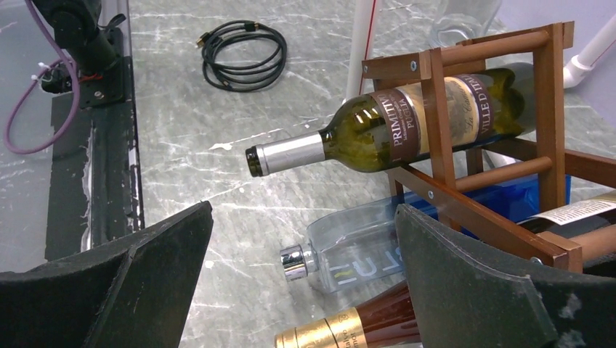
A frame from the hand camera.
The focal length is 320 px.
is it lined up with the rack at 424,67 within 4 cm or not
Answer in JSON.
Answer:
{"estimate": false}
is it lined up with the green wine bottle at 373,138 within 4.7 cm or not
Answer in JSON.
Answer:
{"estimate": false}
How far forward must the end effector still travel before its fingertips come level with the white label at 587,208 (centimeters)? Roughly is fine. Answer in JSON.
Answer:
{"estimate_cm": 5}
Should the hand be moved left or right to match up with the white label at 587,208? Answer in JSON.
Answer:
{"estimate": "right"}
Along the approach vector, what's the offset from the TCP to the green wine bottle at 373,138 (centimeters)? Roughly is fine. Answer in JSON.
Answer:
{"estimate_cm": 12}
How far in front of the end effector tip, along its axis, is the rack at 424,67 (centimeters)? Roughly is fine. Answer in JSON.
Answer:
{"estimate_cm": 13}
